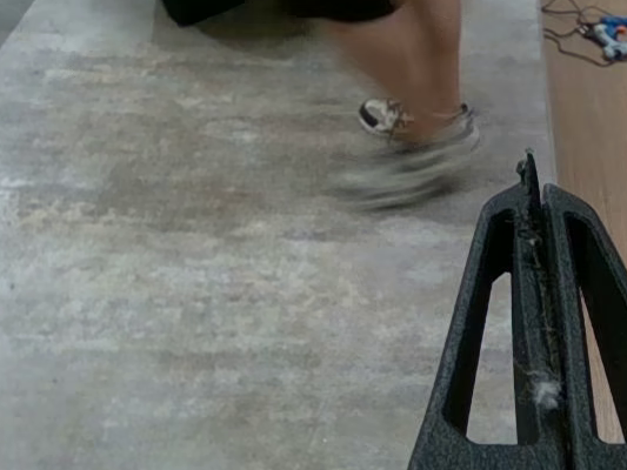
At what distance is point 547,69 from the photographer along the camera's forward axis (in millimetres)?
1893

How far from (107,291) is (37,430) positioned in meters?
0.296

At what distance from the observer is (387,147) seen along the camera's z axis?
1.650 m

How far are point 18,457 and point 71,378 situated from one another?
0.152 m

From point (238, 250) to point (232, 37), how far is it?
779mm

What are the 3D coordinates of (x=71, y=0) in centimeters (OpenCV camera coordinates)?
(-66.4, -66.0, 232.8)

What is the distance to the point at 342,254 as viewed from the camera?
5.065ft

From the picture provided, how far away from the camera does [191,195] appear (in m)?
1.718

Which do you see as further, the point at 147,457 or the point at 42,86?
the point at 42,86

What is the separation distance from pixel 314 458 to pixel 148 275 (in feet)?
1.758

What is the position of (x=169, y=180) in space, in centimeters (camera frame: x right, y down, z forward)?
(-30.2, -11.6, 175.6)

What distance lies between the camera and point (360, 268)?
1509 mm

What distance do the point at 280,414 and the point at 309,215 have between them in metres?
0.469

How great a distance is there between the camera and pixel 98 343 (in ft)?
4.830

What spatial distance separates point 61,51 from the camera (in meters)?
2.155

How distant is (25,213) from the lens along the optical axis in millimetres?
1737

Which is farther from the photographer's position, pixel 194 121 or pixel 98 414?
pixel 194 121

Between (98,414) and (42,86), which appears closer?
(98,414)

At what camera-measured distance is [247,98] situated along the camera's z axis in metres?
1.932

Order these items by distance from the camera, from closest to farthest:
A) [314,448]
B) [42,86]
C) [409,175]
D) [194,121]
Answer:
[314,448]
[409,175]
[194,121]
[42,86]

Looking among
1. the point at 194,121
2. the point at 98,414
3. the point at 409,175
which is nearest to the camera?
the point at 98,414

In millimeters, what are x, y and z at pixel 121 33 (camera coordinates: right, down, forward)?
(-499, -540, 2191)

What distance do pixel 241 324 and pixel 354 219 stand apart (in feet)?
1.087
